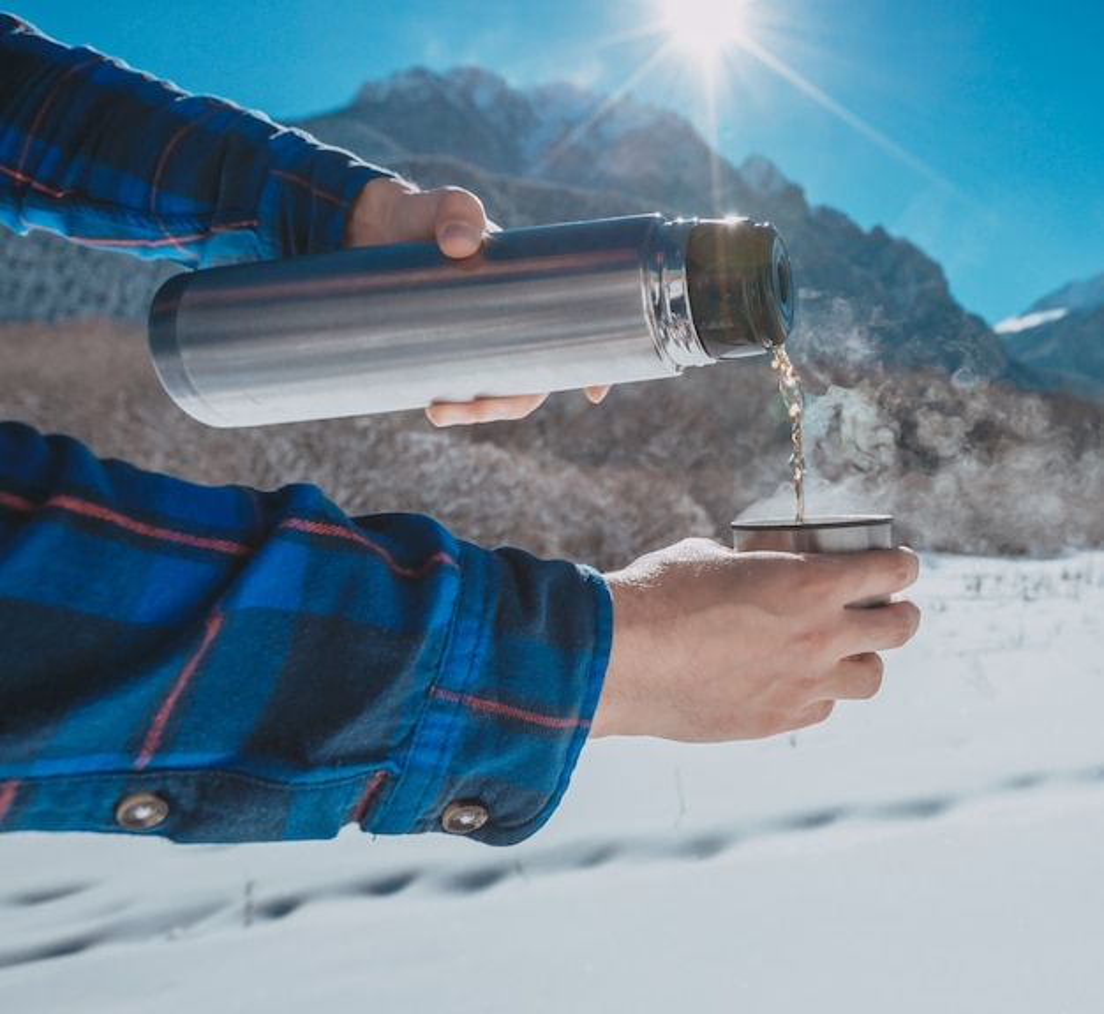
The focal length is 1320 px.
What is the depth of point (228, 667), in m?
0.425
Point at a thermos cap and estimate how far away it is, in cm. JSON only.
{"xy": [739, 286], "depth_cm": 55.2}
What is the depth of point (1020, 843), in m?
0.811
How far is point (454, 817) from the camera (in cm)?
47.2
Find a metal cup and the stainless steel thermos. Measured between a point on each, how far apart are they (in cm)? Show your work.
Metal cup: pixel (817, 536), depth: about 51.9 cm
Stainless steel thermos: pixel (468, 316), depth: about 61.5 cm
Difference across the image: about 17.6 cm
Depth difference = 61.5 - 51.9 = 9.6 cm
Straight-line distance = sqrt(difference across the image^2 + depth difference^2) = sqrt(17.6^2 + 9.6^2) = 20.0 cm
